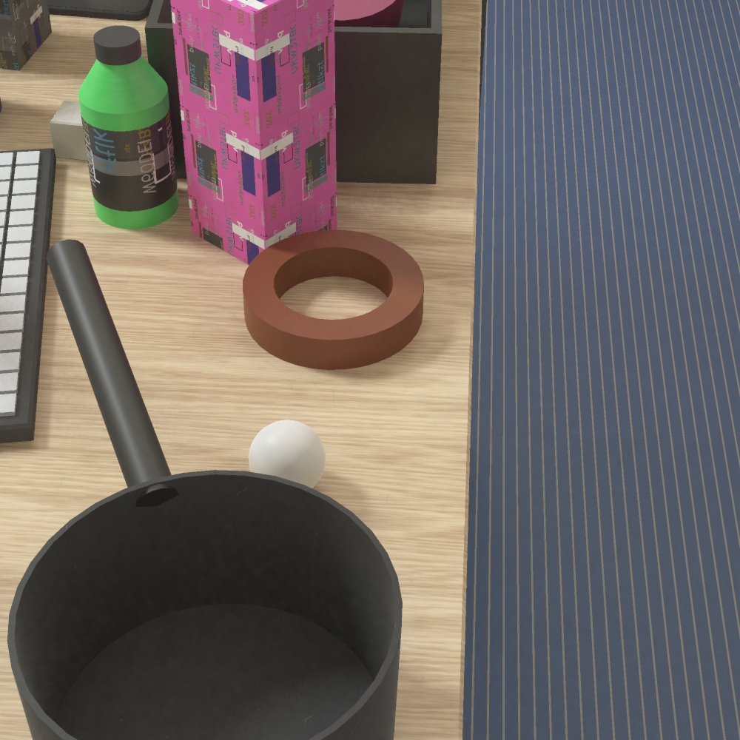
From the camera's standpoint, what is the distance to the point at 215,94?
0.91m

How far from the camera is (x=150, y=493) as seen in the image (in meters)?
0.69

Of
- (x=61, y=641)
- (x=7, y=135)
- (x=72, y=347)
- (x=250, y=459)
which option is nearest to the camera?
(x=61, y=641)

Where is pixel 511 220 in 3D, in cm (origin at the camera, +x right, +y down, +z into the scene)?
(23.6, -25.0, 243.0)

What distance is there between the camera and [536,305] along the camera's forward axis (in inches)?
88.76

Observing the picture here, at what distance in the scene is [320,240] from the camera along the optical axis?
3.147 ft

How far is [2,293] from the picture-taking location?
926 millimetres

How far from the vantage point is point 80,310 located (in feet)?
2.48

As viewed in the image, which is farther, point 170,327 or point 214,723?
point 170,327

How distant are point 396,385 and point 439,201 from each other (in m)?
0.20

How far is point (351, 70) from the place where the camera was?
99.6 cm

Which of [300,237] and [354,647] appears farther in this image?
[300,237]

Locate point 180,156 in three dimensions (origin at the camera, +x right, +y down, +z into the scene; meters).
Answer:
(-0.136, -0.153, 1.045)

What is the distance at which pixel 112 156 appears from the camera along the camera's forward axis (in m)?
0.97

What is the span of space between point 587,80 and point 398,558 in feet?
7.04

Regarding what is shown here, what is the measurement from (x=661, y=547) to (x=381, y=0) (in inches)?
41.61

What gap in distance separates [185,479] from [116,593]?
2.84 inches

